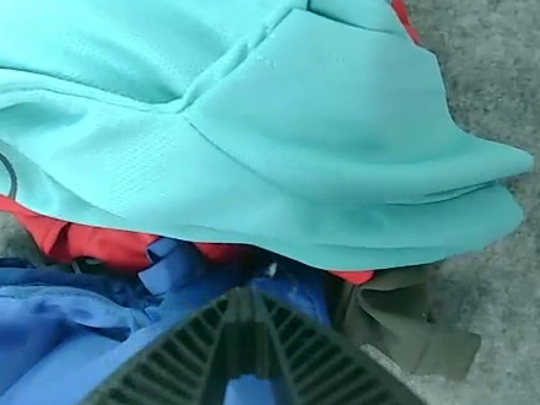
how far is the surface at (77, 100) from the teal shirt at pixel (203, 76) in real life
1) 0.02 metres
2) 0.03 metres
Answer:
2) 0.03 metres
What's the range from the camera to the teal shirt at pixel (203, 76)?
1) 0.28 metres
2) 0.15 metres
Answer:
2) 0.15 metres
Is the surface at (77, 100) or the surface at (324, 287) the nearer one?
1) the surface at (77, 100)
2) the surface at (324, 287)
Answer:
1) the surface at (77, 100)
